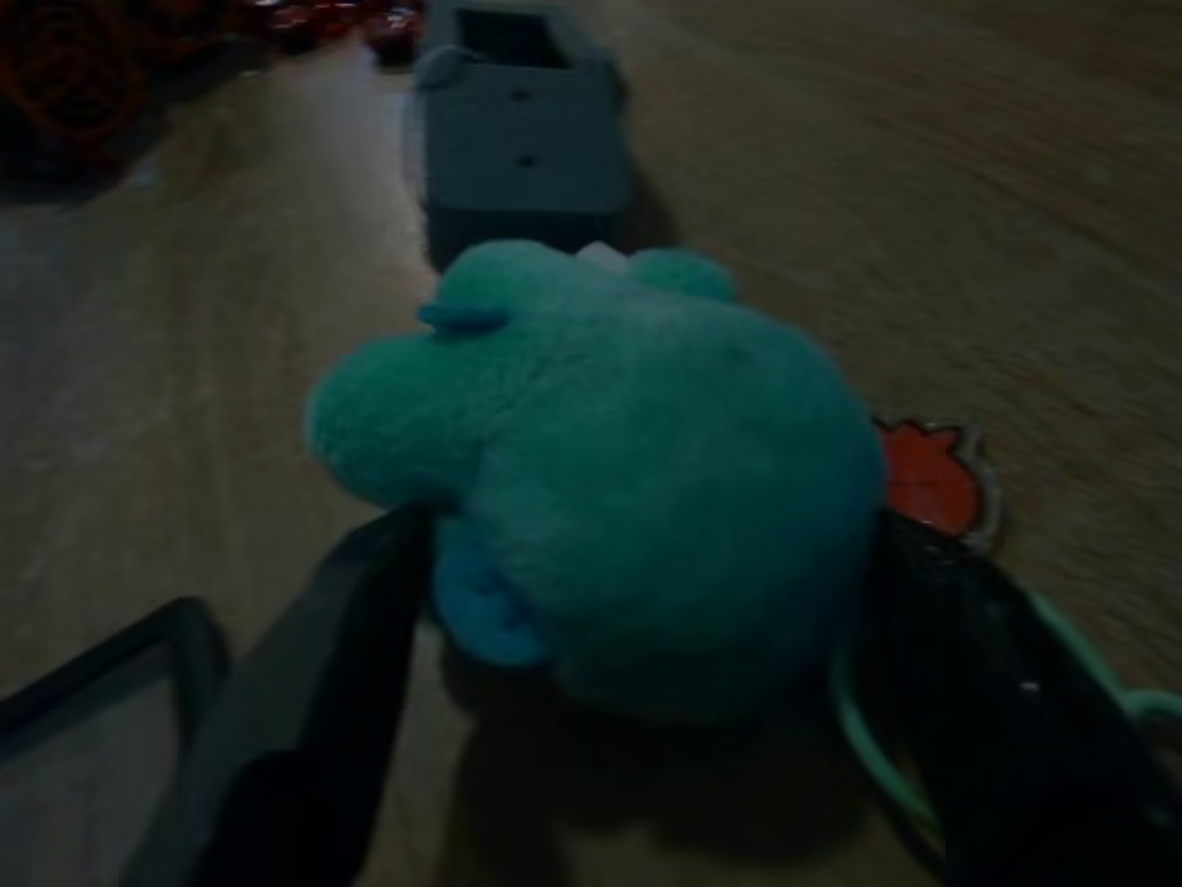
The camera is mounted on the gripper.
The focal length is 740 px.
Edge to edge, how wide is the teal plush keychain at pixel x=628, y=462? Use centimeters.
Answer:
Approximately 6.2 cm
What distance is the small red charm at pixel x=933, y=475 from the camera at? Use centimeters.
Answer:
Approximately 13.7 cm
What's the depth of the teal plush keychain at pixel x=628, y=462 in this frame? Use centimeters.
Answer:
Approximately 9.0 cm
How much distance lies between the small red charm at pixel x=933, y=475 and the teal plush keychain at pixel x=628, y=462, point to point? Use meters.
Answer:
Approximately 0.075 m
